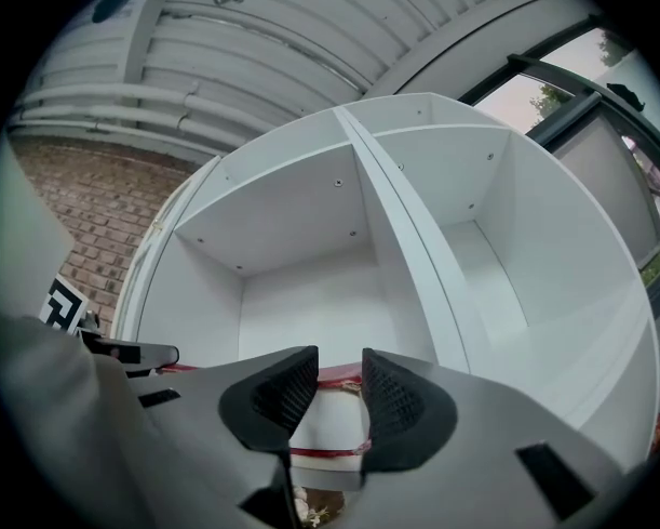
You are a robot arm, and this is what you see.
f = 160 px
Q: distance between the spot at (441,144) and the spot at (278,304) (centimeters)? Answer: Approximately 47.7 centimeters.
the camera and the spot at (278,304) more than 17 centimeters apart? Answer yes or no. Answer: yes
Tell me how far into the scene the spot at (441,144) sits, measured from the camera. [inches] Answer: It's about 7.7 inches away.
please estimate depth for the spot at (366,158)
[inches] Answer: That's 6.6 inches.
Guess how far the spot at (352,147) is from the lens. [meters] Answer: Estimated at 0.201 meters.
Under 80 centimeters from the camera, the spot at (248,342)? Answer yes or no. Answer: yes
